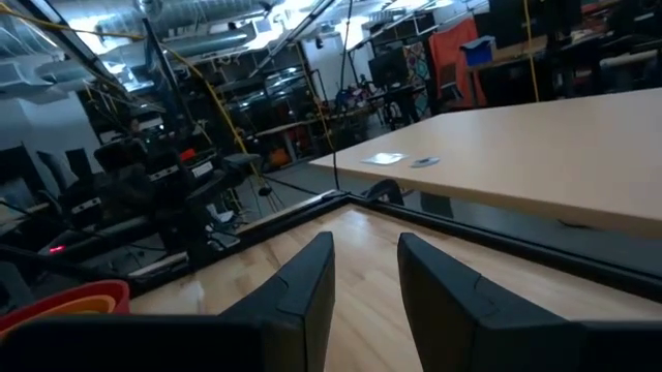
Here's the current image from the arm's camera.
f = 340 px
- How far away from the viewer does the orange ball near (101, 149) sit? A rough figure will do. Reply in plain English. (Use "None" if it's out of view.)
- None
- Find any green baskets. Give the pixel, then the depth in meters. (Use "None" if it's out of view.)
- None
